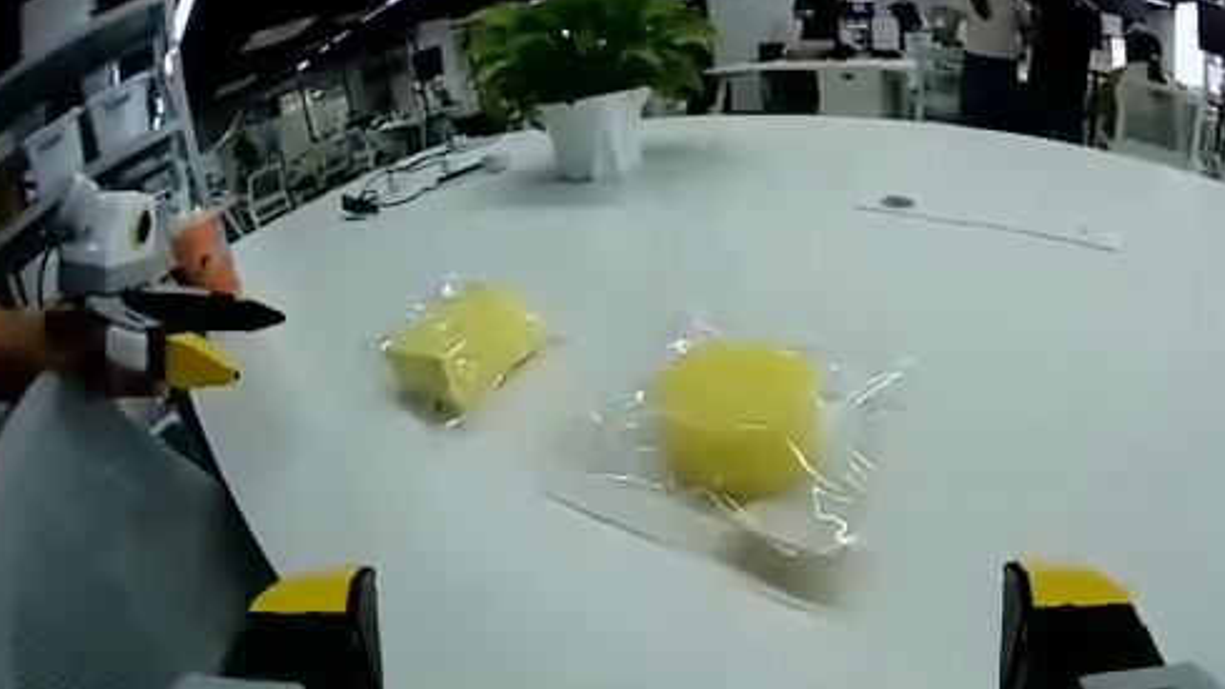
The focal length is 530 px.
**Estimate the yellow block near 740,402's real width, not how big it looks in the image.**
Close to 6.8 centimeters.

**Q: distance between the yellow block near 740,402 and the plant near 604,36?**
Around 62.3 centimeters.

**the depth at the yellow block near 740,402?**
I'd estimate 23.0 centimeters.

